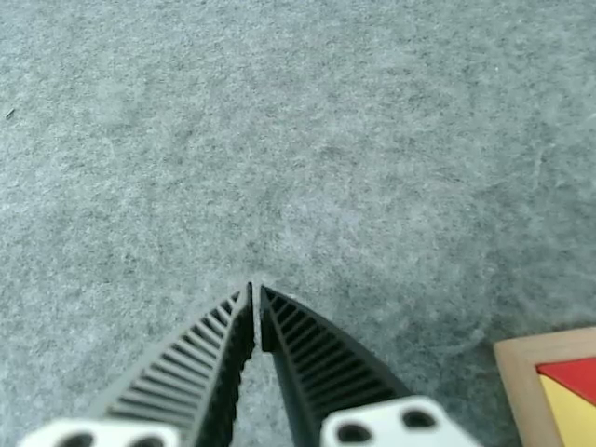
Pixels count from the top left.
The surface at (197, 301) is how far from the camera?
17.7 centimetres
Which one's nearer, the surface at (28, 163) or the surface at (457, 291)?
the surface at (457, 291)
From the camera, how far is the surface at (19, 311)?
19.9 centimetres
